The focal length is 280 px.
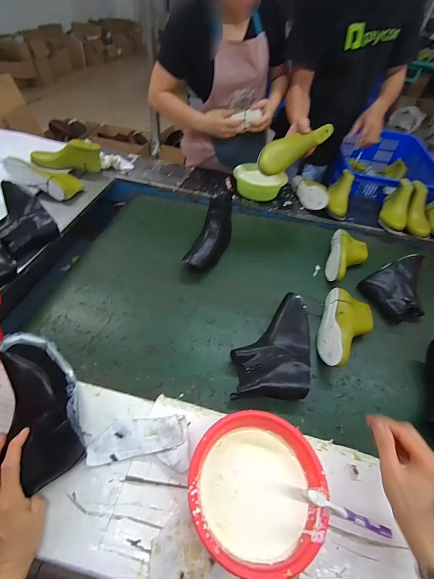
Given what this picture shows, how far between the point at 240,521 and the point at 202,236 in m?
0.641

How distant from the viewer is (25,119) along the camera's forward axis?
1.857 m

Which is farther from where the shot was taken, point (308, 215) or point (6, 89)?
point (6, 89)

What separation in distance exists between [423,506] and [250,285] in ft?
1.842

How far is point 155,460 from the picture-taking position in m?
0.467

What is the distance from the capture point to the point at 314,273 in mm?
855

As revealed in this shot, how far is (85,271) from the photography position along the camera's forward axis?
0.794m

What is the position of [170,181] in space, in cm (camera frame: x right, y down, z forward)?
(-17.7, -41.4, 109.3)

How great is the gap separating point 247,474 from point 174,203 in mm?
909

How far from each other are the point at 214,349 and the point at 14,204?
0.702 m

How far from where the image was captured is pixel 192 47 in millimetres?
915

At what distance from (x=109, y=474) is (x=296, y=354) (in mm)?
406

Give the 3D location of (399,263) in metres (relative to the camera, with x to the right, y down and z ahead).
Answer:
(0.523, -0.076, 0.817)

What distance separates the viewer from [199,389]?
0.588 meters

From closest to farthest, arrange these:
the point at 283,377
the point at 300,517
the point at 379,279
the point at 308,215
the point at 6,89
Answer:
1. the point at 300,517
2. the point at 283,377
3. the point at 379,279
4. the point at 308,215
5. the point at 6,89

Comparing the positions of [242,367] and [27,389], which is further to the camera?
[242,367]

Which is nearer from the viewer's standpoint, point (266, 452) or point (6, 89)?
point (266, 452)

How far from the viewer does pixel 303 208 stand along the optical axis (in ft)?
3.431

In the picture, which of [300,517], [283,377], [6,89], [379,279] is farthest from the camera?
[6,89]

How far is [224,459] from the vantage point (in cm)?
44.2

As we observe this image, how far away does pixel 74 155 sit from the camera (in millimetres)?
1003

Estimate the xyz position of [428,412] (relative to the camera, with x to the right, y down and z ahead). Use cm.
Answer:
(41.7, 24.3, 56.1)

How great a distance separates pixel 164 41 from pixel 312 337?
1033 mm
